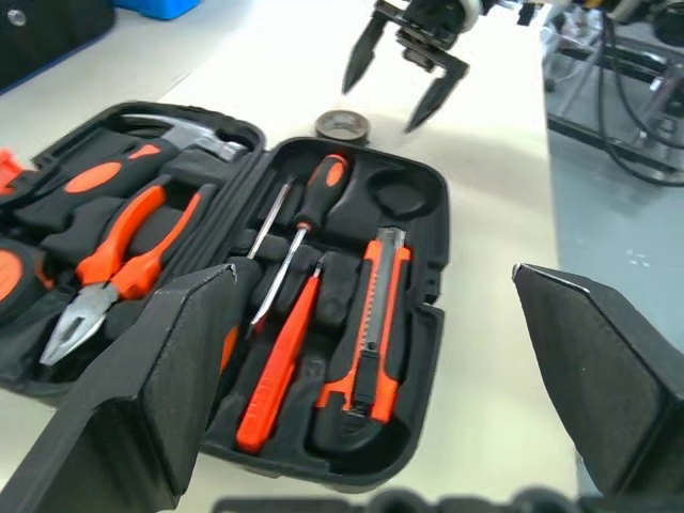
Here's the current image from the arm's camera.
Q: Which object, point (x=264, y=316) or point (x=317, y=182), has more distance to the camera?
A: point (x=317, y=182)
Q: Camera distance of point (x=77, y=220), in cm? Just the number.
A: 26.7
Q: How much distance lies between point (x=107, y=326) and point (x=317, y=182), point to point, in cm? Just the number.
A: 16.9
Q: Would you say point (x=182, y=265) or point (x=52, y=171) is farther from the camera?
A: point (x=52, y=171)
Q: Not the pixel distance, the real one: how far is point (x=416, y=162) from point (x=264, y=316), in cm? Just the number.
A: 17.8
Q: What distance is point (x=416, y=162) from the camera at, in cm? Just the number.
A: 33.8
Q: how far is it point (x=52, y=171) to point (x=77, y=220)
Give it in cm. Just the number.
A: 5.5
Q: Distance of point (x=107, y=326) from the lens, in cm? Just the number.
A: 22.5
